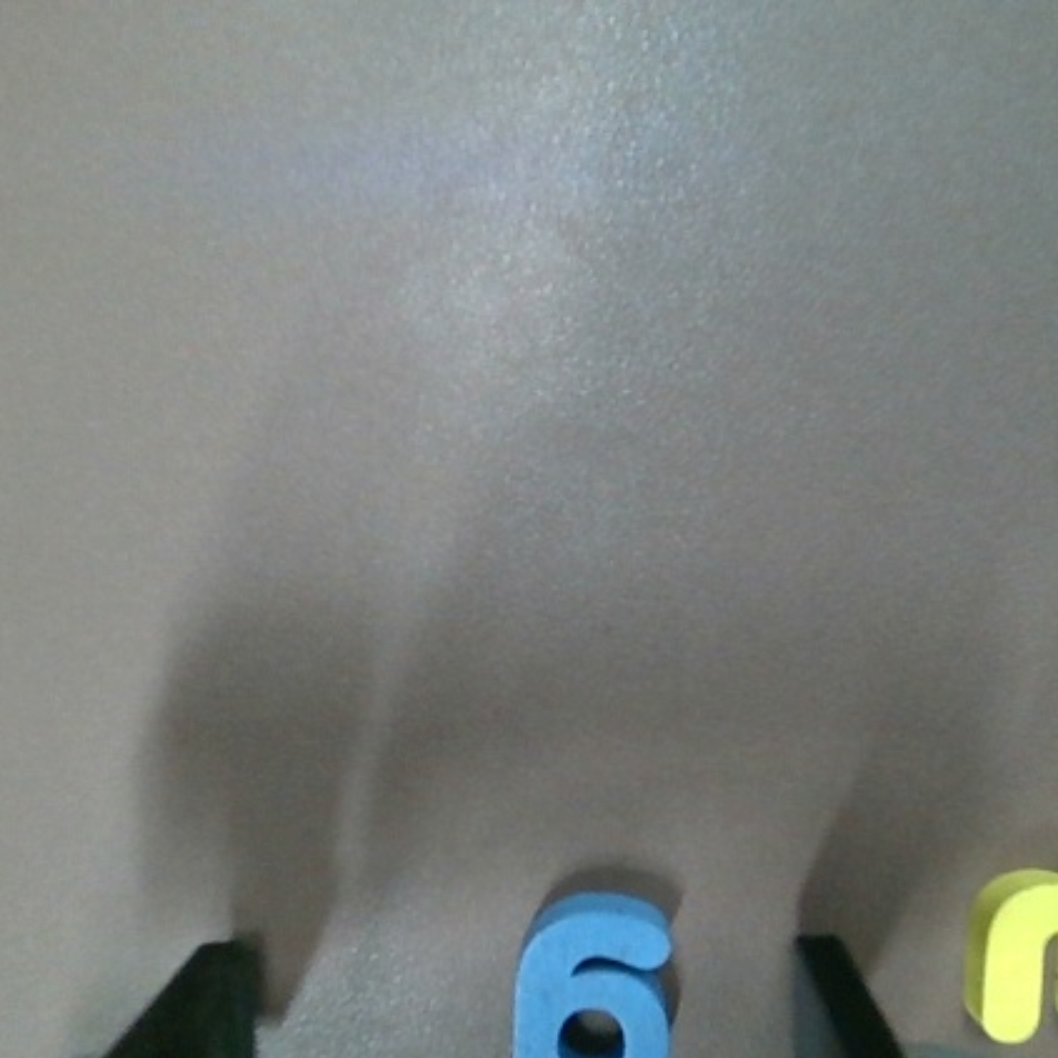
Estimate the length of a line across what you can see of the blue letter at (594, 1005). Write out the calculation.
Actual size ≈ 2.2 cm
Edge pixels: (513, 1003), (666, 1008)
Size in pixels = √((666 − 513)² + (1008 − 1003)²) = 153 px
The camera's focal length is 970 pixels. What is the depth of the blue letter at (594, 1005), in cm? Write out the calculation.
Depth = focal length × actual size / size in pixels = 970 × 2.2 / 153 = 13.9 cm
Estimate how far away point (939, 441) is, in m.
0.142
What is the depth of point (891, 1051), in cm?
11.6
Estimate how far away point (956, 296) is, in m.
0.140
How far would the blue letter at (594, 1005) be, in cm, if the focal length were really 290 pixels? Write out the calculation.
Depth = focal length × actual size / size in pixels = 290 × 2.2 / 153 = 4.2 cm
